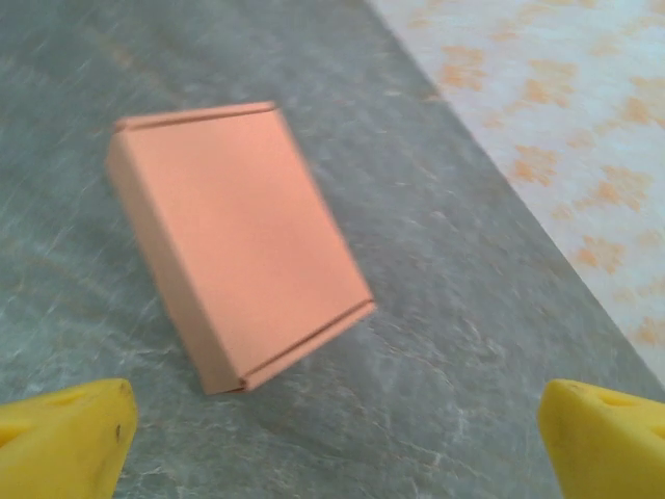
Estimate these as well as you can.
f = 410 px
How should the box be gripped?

Gently by its opposite sides, without crushing it

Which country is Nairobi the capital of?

Kenya

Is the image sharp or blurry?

Blurry

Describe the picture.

A closed brown cardboard box lies on a dark grey marbled surface, with yellow gripper fingers at the lower corners and a pale surface with orange patterns at the upper right.

How wide must the gripper open to fit around the paper box near [234, 239]? Use a full sentence.

A grasp on the paper box near [234, 239] requires a jaw opening of about 0.111 meters.

Checking: how far is the paper box near [234, 239] from my camera right now? Use a full sentence.

The estimated depth of the paper box near [234, 239] from the camera is 0.222 meters.

